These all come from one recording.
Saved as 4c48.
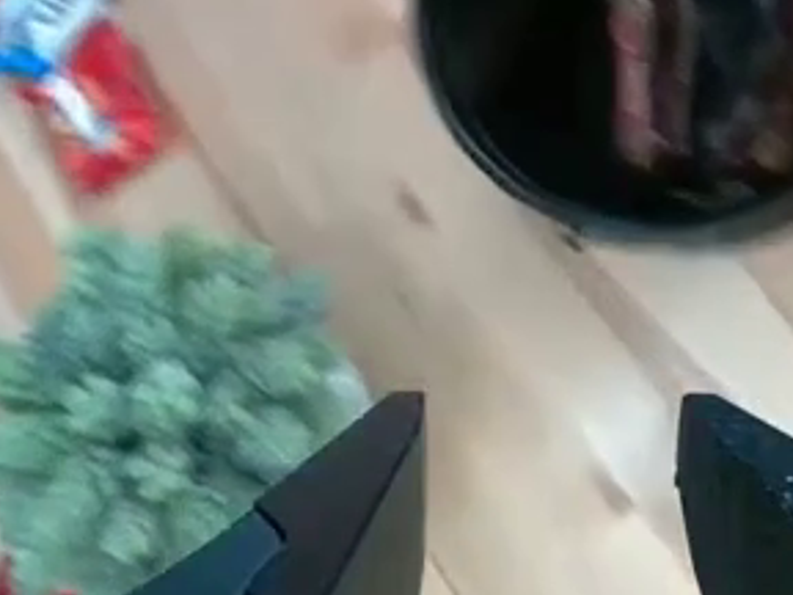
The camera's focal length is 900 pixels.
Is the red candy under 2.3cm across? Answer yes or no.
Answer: No
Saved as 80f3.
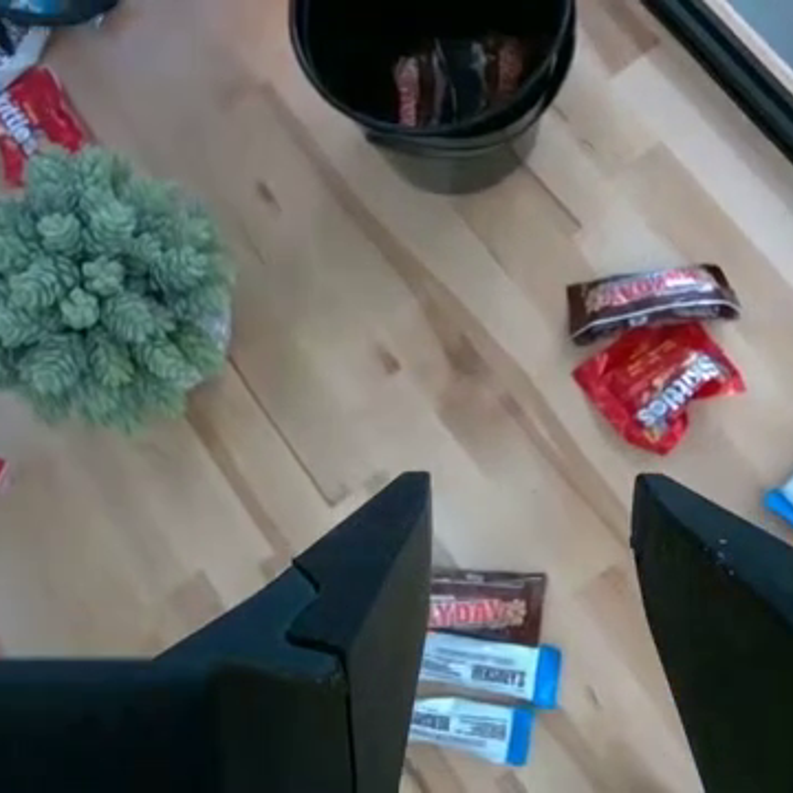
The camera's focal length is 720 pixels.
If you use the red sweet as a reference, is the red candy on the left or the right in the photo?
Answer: Left
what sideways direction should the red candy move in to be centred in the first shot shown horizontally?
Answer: Right
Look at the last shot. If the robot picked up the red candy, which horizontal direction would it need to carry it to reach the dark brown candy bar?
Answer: Right
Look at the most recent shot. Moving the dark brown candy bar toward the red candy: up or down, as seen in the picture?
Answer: Up
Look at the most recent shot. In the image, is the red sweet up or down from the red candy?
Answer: Down
